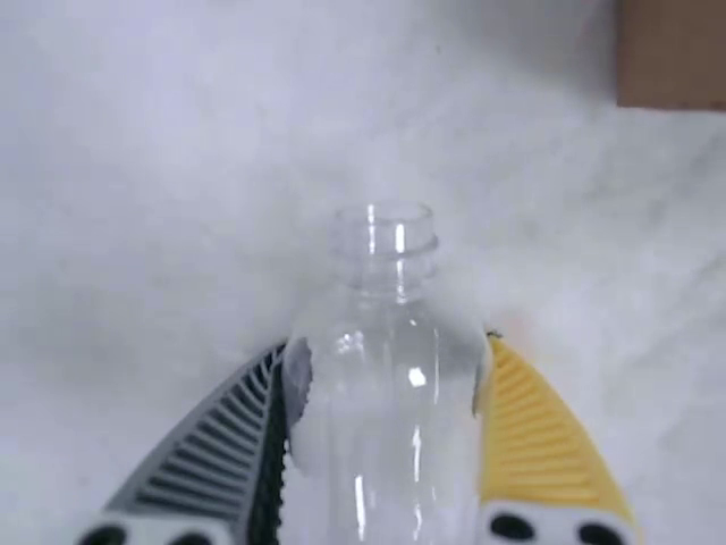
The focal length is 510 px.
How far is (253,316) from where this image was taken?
0.12 metres

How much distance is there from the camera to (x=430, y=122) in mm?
111

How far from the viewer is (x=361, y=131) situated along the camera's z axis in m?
0.11

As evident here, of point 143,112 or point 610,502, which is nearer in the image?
point 610,502

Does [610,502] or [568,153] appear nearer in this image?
[610,502]

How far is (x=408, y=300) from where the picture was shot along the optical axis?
12.7cm

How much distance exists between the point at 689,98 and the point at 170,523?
4.24 inches

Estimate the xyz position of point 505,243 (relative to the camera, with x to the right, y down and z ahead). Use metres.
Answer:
(0.033, -0.007, 0.119)

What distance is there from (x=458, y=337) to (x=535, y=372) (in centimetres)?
2.1

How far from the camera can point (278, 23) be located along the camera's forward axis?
0.345 feet

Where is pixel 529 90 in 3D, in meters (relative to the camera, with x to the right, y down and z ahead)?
(0.035, -0.039, 0.108)

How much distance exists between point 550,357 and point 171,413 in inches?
3.85

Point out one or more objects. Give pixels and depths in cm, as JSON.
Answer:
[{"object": "uncapped bottle", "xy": [386, 284], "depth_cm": 12.7}]

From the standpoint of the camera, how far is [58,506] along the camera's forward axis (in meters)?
0.14

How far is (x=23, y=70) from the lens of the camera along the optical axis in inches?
4.29

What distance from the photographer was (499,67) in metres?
0.11

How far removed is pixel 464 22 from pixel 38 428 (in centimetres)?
14.5
